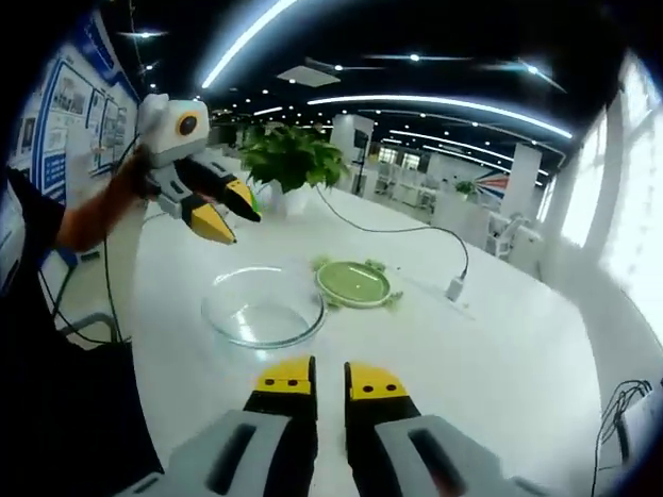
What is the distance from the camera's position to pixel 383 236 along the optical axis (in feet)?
2.58

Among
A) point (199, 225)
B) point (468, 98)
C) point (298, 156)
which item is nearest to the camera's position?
point (199, 225)

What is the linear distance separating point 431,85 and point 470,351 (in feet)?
14.18

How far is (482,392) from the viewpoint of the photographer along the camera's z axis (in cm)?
22.9

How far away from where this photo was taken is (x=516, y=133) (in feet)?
10.05

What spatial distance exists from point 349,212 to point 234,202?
31.50 inches

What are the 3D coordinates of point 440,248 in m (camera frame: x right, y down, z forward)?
(0.408, -0.002, 0.781)

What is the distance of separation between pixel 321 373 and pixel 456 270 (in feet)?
1.77

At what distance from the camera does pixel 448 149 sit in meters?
4.86

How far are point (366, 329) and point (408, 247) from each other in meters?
0.44

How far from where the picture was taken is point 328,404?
0.22 metres

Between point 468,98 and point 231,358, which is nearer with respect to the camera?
point 231,358

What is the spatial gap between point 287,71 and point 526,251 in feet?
15.81

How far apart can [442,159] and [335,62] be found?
3626mm

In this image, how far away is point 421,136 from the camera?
5.02 m

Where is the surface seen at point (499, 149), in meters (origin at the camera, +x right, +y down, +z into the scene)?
(4.137, -2.521, 4.045)

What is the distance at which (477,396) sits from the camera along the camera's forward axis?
224 mm

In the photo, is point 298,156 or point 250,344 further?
point 298,156

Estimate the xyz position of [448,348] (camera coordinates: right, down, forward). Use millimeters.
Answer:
(199, 172, 321)

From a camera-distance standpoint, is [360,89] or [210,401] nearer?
[210,401]

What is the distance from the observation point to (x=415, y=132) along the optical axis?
16.545 ft

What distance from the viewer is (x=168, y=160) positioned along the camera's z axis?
18.5 cm

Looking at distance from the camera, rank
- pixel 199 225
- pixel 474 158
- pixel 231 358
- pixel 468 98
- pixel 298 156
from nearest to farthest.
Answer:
1. pixel 199 225
2. pixel 231 358
3. pixel 298 156
4. pixel 468 98
5. pixel 474 158
